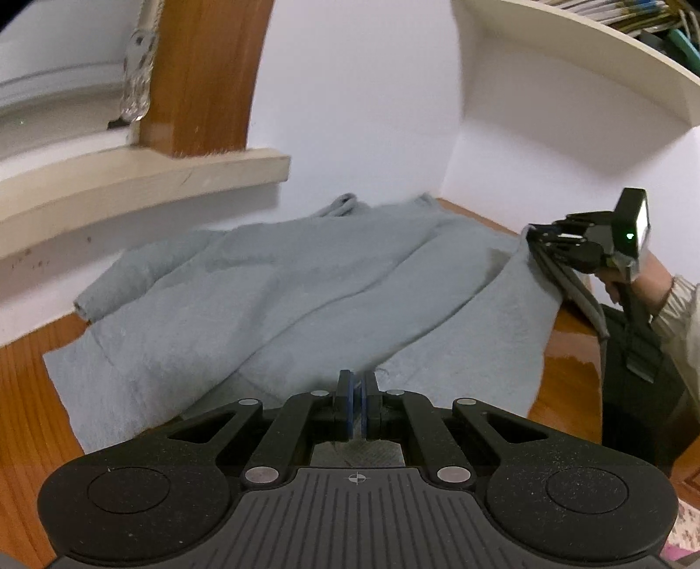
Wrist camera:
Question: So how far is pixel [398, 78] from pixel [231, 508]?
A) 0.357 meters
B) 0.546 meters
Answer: B) 0.546 meters

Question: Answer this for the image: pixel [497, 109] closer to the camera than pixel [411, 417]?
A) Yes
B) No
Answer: B) No

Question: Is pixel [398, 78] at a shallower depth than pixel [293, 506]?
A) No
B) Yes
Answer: A) No

